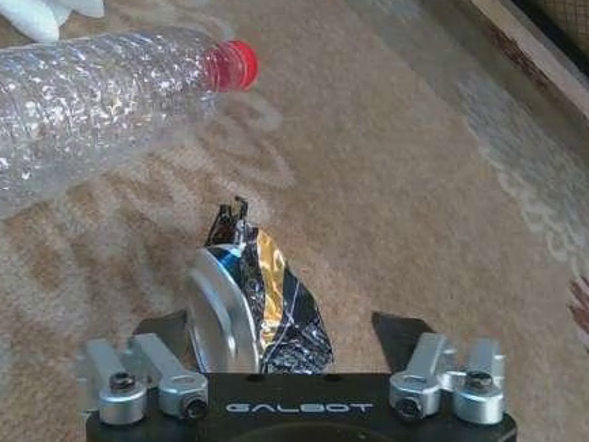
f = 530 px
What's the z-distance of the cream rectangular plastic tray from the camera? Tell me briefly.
This photo doesn't show any cream rectangular plastic tray.
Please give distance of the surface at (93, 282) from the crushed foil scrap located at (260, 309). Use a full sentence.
A straight line from the surface at (93, 282) to the crushed foil scrap located at (260, 309) would be 81 mm long.
